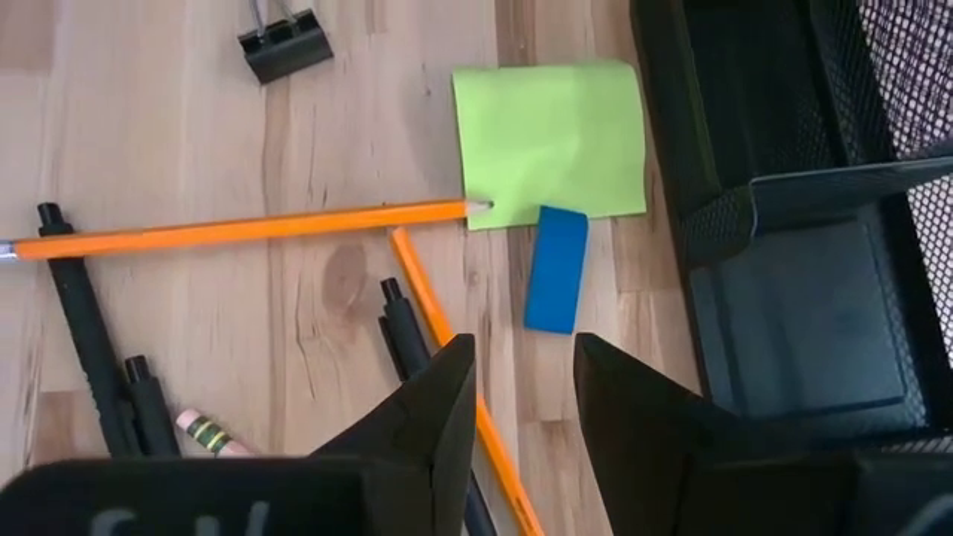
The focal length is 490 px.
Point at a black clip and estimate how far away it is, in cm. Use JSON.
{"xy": [286, 43], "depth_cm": 19.2}
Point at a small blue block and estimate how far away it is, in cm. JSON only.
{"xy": [556, 268], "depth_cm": 19.1}
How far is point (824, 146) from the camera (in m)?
0.179
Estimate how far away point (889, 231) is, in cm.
20.8
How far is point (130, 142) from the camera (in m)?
0.192
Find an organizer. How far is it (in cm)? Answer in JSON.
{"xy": [806, 283], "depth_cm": 20.4}
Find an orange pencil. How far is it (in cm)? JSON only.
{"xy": [255, 228], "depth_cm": 18.0}
